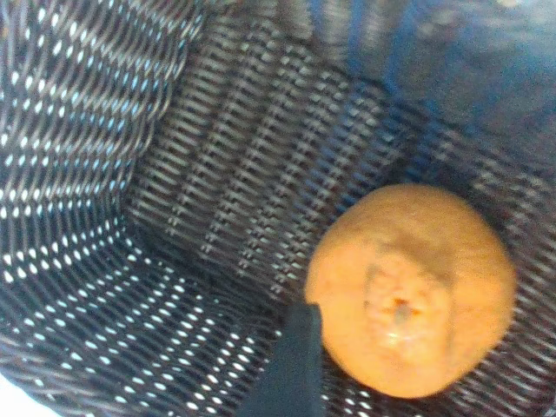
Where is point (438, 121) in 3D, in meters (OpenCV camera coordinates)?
(0.078, -0.038, 0.222)

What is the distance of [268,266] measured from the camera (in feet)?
0.805

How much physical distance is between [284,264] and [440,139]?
0.340ft

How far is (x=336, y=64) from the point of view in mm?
226

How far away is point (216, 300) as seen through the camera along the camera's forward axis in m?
0.250

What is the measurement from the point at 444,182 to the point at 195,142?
0.133m

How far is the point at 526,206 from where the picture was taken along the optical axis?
217 mm

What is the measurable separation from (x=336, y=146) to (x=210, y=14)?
0.315 feet

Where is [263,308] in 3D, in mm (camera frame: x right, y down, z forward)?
(-9, 61, 247)

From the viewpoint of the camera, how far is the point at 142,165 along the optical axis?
0.254m

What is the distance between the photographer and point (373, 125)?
0.230 meters

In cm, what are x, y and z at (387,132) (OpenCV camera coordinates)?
(5.5, -3.4, 22.9)

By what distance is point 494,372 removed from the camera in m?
0.222

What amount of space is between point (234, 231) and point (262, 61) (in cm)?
9.3

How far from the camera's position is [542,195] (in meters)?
0.216

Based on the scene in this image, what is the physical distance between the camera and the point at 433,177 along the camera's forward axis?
0.739 ft

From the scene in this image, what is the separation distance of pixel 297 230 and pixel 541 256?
0.392 ft

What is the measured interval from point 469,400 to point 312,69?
0.609 ft
